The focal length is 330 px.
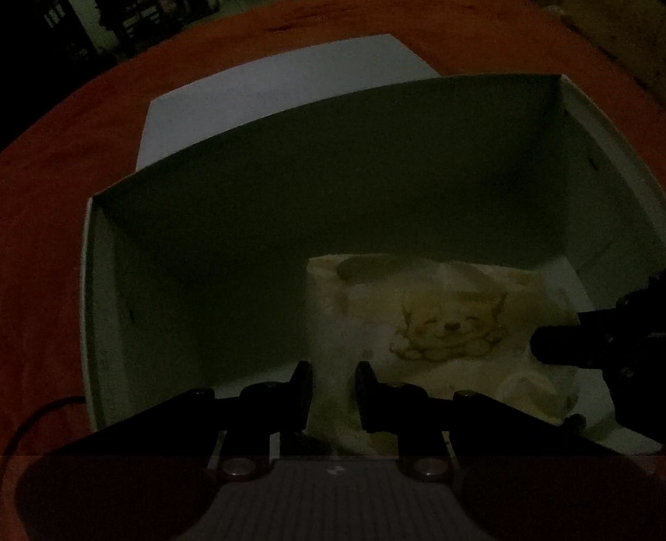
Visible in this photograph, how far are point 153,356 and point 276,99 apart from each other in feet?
0.952

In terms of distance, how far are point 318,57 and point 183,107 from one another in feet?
0.603

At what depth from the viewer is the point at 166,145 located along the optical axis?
31.0 cm

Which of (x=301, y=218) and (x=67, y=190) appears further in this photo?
(x=67, y=190)

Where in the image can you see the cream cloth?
(447, 322)

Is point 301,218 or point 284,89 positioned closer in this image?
point 301,218

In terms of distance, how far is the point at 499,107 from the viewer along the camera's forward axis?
0.204 metres

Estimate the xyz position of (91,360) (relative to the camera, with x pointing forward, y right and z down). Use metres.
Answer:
(0.117, -0.115, 0.040)

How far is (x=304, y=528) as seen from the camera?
43 mm

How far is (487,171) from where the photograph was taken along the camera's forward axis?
274 mm

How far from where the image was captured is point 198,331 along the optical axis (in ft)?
0.830

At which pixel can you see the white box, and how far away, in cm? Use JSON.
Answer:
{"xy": [102, 297], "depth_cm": 14.4}

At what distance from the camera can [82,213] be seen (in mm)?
343

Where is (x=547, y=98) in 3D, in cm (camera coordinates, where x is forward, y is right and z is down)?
(20.0, 17.8, -14.9)

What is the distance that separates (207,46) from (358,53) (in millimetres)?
369

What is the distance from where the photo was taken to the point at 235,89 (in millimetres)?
345

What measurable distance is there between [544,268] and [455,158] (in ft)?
0.433

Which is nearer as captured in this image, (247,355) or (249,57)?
(247,355)

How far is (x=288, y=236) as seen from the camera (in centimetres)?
26.6
